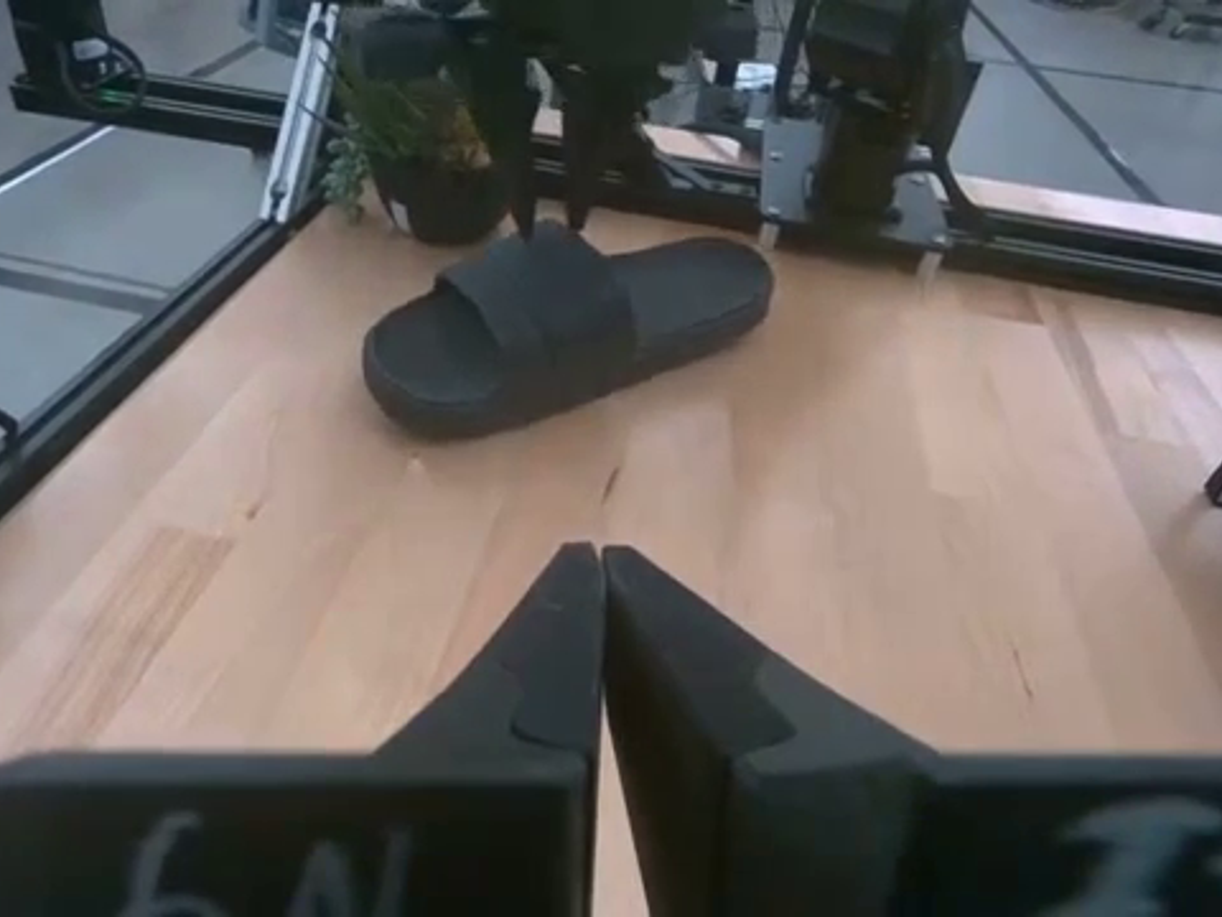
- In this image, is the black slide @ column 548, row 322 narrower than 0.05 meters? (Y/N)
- N
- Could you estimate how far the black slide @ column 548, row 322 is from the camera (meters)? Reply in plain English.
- The black slide @ column 548, row 322 appears at a camera distance of 0.371 meters.
